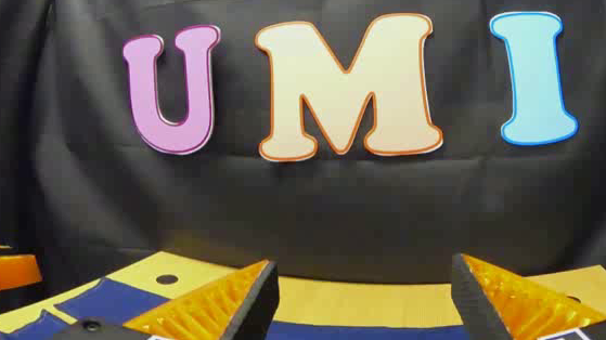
What's the depth to the spot at (230, 156)?
73.2 cm
What's the camera depth reading for the spot at (97, 192)?
84.3 cm
depth of the spot at (194, 112)
71.8 cm
Need the farther of the spot at (518, 171) and the spot at (348, 247) from the camera.
The spot at (348, 247)
How far back from the lens is the spot at (181, 63)?
70.9 cm
